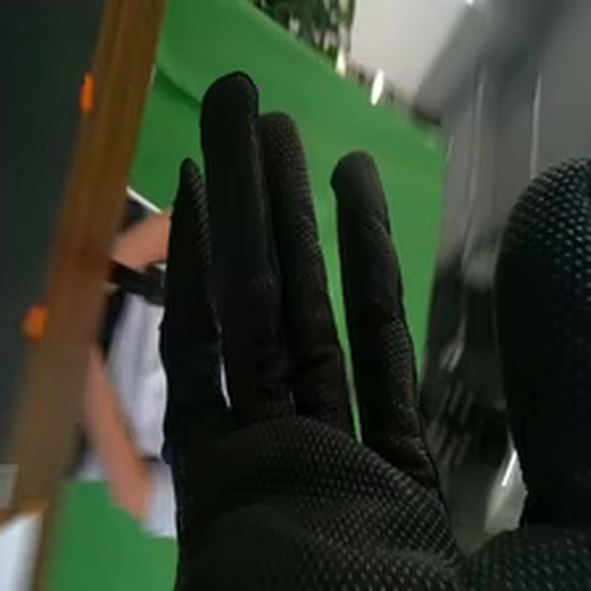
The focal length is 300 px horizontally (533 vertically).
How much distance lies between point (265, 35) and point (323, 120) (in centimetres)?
32.7

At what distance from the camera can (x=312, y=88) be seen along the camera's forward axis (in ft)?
4.215

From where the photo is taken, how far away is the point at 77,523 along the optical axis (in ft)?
3.110

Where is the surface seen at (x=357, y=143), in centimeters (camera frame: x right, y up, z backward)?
(25.4, 36.1, -128.0)

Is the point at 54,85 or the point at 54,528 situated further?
the point at 54,528

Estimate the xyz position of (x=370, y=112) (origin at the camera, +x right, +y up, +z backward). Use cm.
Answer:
(32.1, 45.3, -132.3)

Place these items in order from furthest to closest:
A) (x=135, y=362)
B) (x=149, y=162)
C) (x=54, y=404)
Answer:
1. (x=149, y=162)
2. (x=135, y=362)
3. (x=54, y=404)

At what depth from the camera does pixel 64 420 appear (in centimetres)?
36.0

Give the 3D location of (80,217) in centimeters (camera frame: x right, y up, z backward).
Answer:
(-23.3, 4.5, -31.5)

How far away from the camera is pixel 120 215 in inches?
15.39

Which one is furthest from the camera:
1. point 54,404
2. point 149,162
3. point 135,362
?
point 149,162

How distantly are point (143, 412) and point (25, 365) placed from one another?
0.498 metres

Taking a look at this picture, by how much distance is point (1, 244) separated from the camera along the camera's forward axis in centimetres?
23.3

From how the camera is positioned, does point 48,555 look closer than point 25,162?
No

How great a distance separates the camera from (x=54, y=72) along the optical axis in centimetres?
26.1

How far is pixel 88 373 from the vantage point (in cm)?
39.7

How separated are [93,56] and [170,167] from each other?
2.645 feet

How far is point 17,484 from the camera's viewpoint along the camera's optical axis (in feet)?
0.985

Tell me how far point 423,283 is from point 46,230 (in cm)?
125.5

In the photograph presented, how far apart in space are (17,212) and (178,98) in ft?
3.183

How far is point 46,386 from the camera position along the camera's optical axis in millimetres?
312

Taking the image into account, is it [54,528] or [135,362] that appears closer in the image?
[54,528]

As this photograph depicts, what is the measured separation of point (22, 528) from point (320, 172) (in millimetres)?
1069
